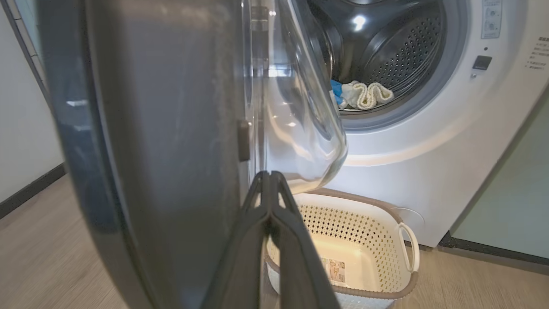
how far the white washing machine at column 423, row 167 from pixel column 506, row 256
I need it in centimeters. The distance is about 35.5 cm.
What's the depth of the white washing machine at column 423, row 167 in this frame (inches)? I'd say 19.3 in.
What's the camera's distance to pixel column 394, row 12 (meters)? Somewhere near 0.618 m.
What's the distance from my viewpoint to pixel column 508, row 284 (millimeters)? 574 mm, roughly.
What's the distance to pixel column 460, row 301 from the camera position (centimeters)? I'd estimate 54.3 cm.
